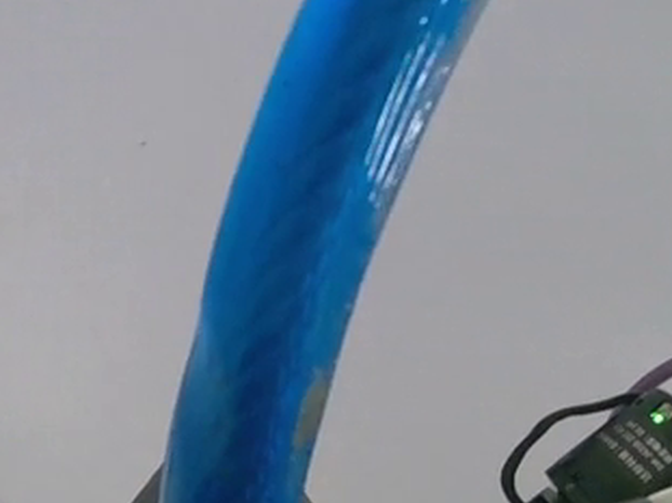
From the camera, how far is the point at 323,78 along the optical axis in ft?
0.214

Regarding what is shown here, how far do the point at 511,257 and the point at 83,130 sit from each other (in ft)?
1.265

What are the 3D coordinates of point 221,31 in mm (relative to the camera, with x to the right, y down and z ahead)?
(-99, -186, 738)

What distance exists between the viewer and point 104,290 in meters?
0.739

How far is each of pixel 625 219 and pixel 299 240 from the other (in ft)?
2.310

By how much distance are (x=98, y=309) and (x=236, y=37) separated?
0.868 feet

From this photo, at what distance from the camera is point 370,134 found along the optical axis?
0.216 feet

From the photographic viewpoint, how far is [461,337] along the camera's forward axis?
730mm

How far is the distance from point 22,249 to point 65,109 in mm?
130

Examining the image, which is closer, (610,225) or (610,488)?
(610,488)

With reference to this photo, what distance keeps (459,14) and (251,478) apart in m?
0.040

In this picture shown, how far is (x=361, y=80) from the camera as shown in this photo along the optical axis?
0.214 feet

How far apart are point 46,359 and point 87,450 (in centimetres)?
9.1

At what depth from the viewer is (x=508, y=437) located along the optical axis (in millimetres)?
728

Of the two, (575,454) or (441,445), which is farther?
(441,445)

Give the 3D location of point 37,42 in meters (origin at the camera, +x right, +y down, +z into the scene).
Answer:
(-0.262, -0.183, 0.740)

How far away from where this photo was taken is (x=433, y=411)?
0.730 meters

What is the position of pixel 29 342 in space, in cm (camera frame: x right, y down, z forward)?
(-28.0, 8.1, 73.9)

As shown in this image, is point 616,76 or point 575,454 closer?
point 575,454

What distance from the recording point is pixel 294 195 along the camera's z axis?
2.56 inches

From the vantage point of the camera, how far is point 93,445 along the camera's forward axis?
2.421 feet
